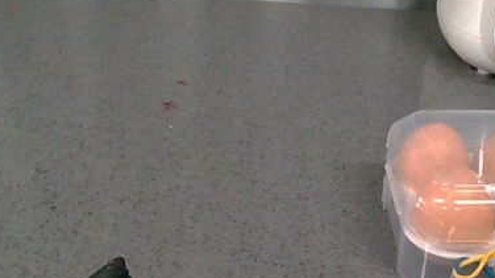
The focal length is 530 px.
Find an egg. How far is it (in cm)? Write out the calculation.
Position in the image: (435, 152)
Opposite edges: (398, 165), (461, 139)
Apparent size = √((461 - 398)² + (165 - 139)²) = 68 px
True size ≈ 4.0 cm
Depth = focal length × true size / apparent size = 530 × 4.0 / 68 = 31.2 cm
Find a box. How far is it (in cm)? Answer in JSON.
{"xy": [478, 182], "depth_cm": 25.2}
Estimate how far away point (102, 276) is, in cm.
9.1
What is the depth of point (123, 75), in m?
0.497
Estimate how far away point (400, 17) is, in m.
0.718
